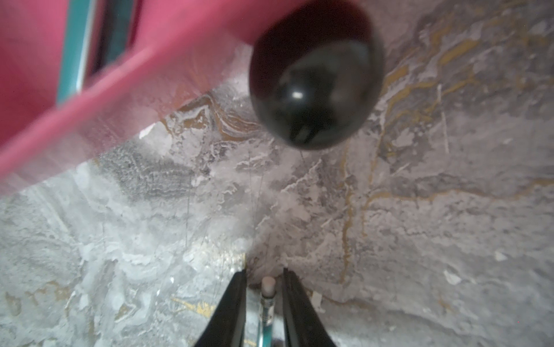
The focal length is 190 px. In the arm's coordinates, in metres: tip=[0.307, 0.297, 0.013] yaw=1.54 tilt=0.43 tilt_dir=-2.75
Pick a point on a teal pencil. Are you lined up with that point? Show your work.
Teal pencil: at (267, 303)
Going straight down, the gripper lands at: (268, 277)
Error right in the picture ≈ 0.000 m
Error up in the picture ≈ -0.013 m
Picture right, in the arm's axes = (cos(yaw), sin(yaw)) = (cos(1.54), sin(1.54)) = (0.031, 1.000)
Picture up, in the arm's axes = (-sin(yaw), cos(yaw)) = (-1.000, 0.031)
Move = error right × picture right + error up × picture up = 0.000 × (0.031, 1.000) + (-0.013) × (-1.000, 0.031) = (0.013, 0.000) m
Goal = tip + move = (0.307, 0.297) + (0.013, 0.000) = (0.320, 0.297) m
Length of the move = √(0.013² + 0.000²) = 0.013 m
Lined up (within 0.02 m)? 0.013 < 0.02, so yes
